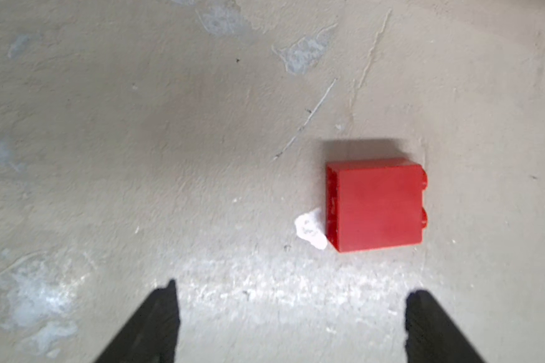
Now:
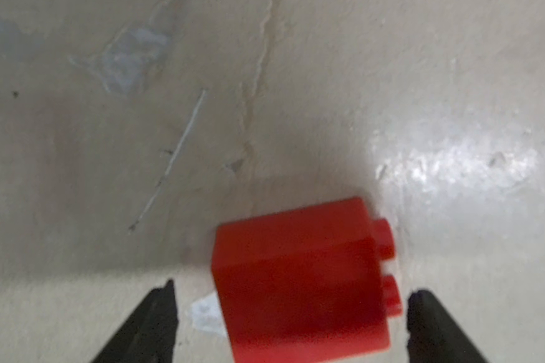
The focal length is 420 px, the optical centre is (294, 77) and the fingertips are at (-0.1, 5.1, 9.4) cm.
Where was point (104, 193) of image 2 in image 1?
[268, 129]
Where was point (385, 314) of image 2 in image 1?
[419, 226]
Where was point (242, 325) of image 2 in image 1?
[338, 222]
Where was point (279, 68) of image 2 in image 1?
[373, 75]
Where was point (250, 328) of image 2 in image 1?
[342, 224]
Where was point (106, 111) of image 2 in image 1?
[283, 80]
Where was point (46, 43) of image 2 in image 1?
[262, 36]
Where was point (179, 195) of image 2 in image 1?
[309, 139]
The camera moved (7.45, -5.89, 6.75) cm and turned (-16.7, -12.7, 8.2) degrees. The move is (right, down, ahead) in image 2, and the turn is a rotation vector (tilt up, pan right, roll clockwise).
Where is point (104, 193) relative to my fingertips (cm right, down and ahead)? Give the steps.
Same point in image 1: (268, 129)
Lens distortion: small
With the camera's turn undone = (268, 129) rotated by (16.7, 12.7, -8.2) degrees = (361, 2)
Parallax in x = 361 - 104 = 257 px
Pixels from centre = 361 - 294 = 67 px
Depth = (focal length * move right - pixels from centre * move ahead) / parallax = (420 * 7.45 - 67 * 6.75) / 257 = (3129 - 452.25) / 257 = 2676.75 / 257 = 10.4 cm
Right of the camera ≈ -4.7 cm
Down from the camera ≈ 2.7 cm
Offset = (right, down, depth) - fingertips = (-4.7, 2.7, 10.4) - (-0.1, 5.1, 9.4) = (-4.6, -2.4, 1.0) cm
Between the fingers? no
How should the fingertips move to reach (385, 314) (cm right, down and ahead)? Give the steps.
Same point in image 1: (419, 226)
Lens distortion: small
With the camera's turn undone = (419, 226) rotated by (16.7, 12.7, -8.2) degrees = (532, 79)
Parallax in y = 79 - 314 = -235 px
Pixels from centre = 79 - 77 = 2 px
Depth = (focal length * move down - pixels from centre * move ahead) / parallax = (420 * (-5.89) - 2 * 6.75) / (-235) = (-2473.8 - 13.5) / (-235) = -2487.3 / (-235) = 10.6 cm
Right of the camera ≈ 2.3 cm
Down from the camera ≈ 5.6 cm
Offset = (right, down, depth) - fingertips = (2.3, 5.6, 10.6) - (-0.1, 5.1, 9.4) = (2.4, 0.5, 1.2) cm
Between the fingers? maybe
